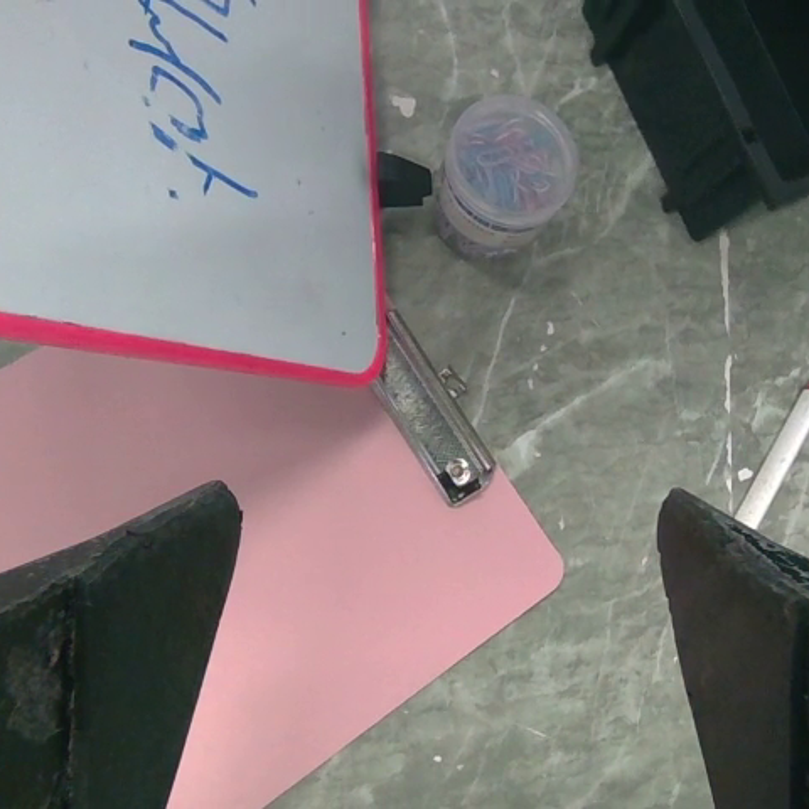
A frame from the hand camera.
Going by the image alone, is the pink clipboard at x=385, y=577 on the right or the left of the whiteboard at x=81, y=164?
right
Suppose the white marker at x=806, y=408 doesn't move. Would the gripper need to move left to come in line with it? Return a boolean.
false
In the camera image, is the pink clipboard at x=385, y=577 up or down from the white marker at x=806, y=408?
down
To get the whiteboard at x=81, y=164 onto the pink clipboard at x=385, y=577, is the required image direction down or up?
down
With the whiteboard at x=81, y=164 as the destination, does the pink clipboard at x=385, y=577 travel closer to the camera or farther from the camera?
closer
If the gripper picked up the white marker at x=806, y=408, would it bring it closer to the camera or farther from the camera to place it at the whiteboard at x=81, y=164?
closer
